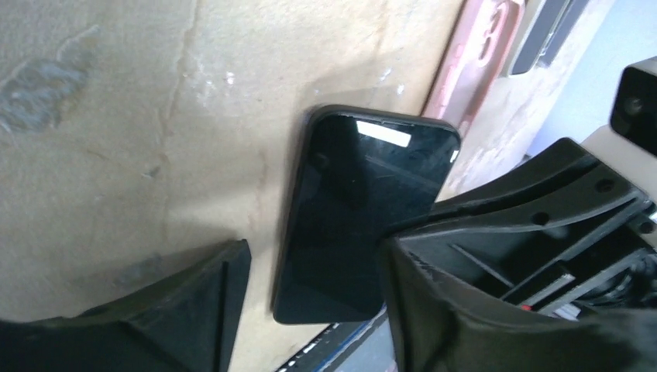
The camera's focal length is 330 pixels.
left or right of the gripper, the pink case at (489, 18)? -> Right
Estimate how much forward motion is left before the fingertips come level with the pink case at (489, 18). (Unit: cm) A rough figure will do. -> 15 cm
